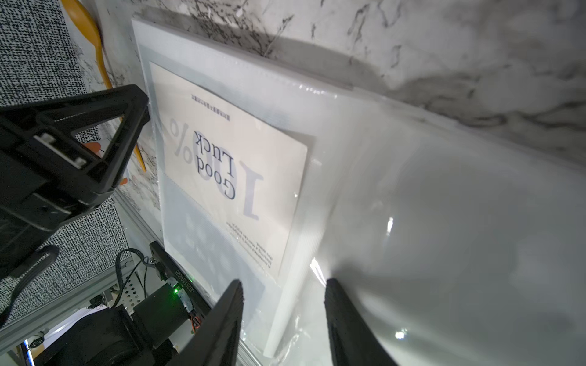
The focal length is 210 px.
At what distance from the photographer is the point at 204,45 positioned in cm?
11.1

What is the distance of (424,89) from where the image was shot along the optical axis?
68mm

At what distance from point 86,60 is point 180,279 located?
31.6 centimetres

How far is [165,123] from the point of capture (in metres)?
0.163

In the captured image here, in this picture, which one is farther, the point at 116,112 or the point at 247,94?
the point at 116,112

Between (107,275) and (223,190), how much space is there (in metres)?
0.670

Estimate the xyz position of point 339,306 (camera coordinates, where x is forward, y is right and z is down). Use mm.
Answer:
(76, 20, 44)

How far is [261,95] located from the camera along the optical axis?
0.094 metres

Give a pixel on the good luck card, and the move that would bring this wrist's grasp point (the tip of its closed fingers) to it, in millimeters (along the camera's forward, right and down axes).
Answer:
[227, 165], offset (29, -36, -58)

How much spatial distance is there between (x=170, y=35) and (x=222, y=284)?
0.185 metres

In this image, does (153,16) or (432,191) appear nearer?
(432,191)

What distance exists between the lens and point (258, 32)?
0.321 ft

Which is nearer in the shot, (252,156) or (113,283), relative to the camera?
(252,156)

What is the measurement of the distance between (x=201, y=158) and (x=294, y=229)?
0.267ft

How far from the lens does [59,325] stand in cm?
52.7

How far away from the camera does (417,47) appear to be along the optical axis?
0.214ft

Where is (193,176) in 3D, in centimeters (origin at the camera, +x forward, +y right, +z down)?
(16.0, -7.2, -0.1)

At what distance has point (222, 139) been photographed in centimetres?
12.0
